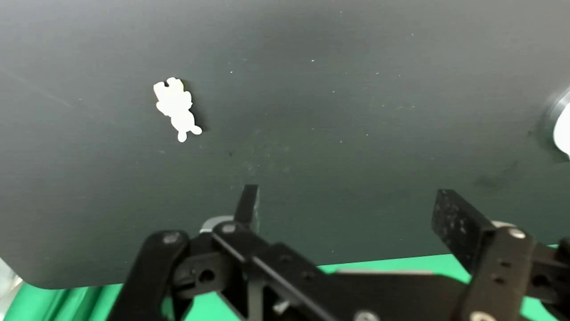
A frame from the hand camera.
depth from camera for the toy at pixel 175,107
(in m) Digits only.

0.50

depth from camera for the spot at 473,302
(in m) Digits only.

0.07

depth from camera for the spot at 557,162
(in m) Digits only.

0.61

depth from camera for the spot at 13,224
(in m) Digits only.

0.65

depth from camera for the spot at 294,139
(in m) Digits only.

0.56

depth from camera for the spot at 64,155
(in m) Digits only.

0.56

